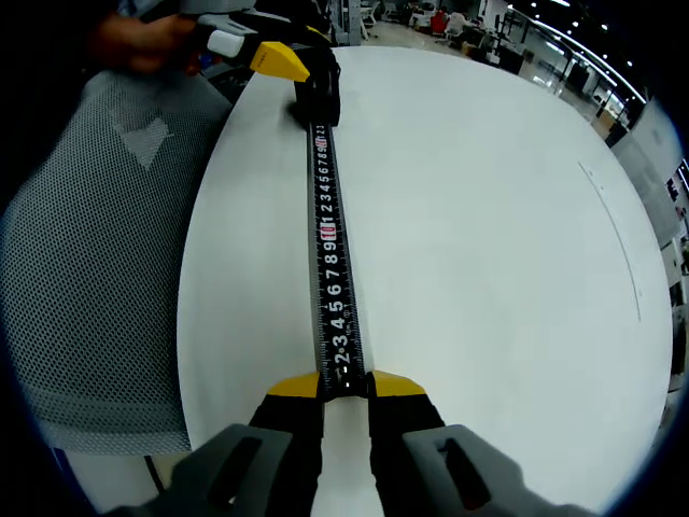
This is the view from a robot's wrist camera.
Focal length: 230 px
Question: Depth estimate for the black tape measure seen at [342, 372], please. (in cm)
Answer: 11.3cm, roughly.

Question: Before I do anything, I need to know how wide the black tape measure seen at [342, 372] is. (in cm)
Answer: Around 2.3cm, I'd say.

